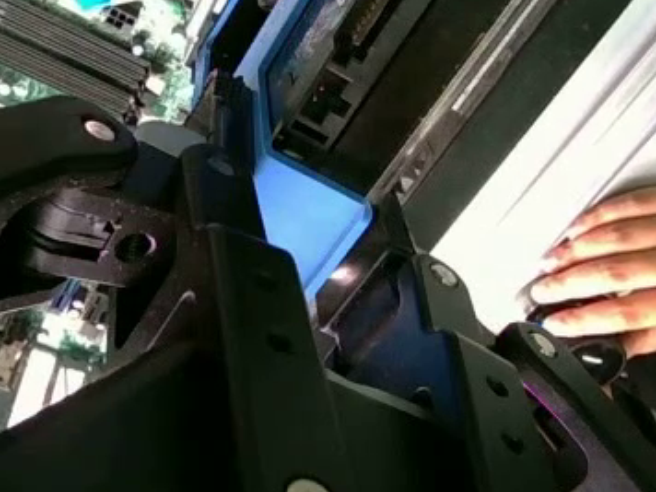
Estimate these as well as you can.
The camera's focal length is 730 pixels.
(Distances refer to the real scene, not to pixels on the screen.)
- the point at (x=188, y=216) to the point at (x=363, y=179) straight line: 2.0 inches
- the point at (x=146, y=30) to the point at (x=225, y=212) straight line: 11.2 inches
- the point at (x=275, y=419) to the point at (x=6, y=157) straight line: 1.9 inches
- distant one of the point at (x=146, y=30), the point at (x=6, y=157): the point at (x=146, y=30)
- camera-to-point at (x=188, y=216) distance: 4.0 inches
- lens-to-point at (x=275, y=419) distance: 2.8 inches
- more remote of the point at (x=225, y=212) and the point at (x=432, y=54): the point at (x=432, y=54)
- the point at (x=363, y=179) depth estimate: 5.7 inches
